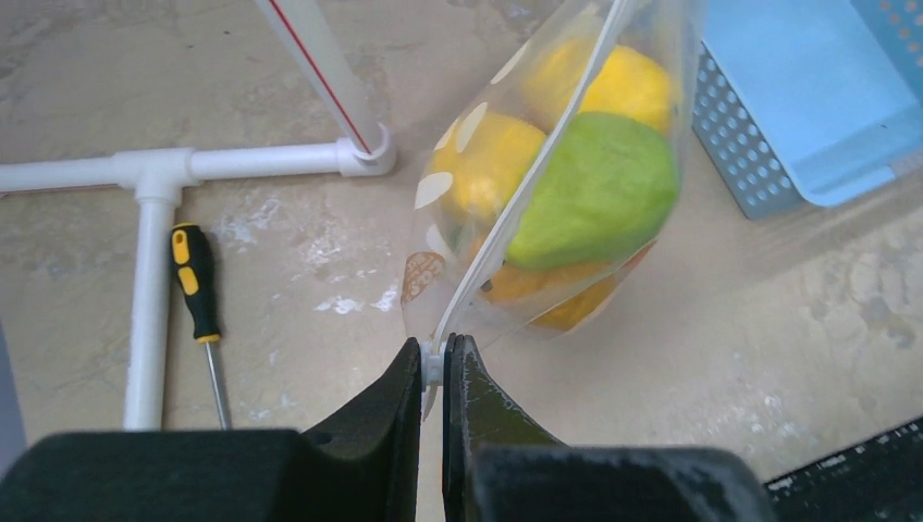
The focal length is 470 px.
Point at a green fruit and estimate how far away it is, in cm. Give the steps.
Position in the image: (606, 189)
Edge pixels: (572, 263), (639, 123)
Size in pixels = sqrt((639 - 572)^2 + (263 - 123)^2) = 155 px
Real size: about 7.2 cm
Depth = focal length * real size / size in pixels = 470 * 7.2 / 155 = 21.8 cm
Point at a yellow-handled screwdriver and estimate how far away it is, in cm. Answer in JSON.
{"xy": [194, 260], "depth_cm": 38.3}
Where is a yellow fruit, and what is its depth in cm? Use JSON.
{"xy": [489, 151], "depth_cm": 21.6}
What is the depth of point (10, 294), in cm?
41.1
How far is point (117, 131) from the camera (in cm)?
43.5
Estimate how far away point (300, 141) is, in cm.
42.7
